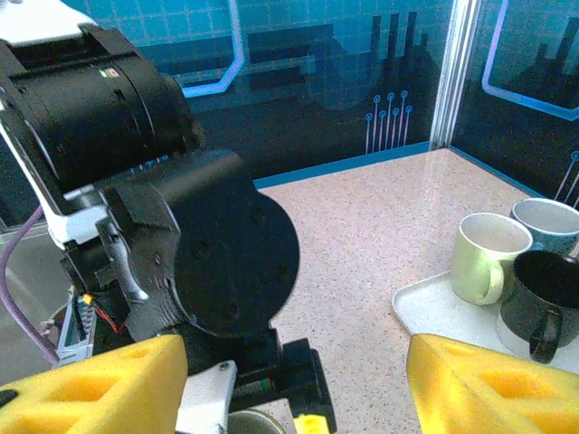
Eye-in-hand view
Which vertical edge of the picture, left or right, is furthest from the tray @ [427, 306]?
=> Left.
If arms enter from the left and right edges of the photo and the nearer arm always does the grasp, should the right arm take the dark mug @ [537, 323]?
=> Yes.
If this photo were flipped top-to-bottom, on which side would the tray @ [427, 306] appear, right or left?
=> Right.
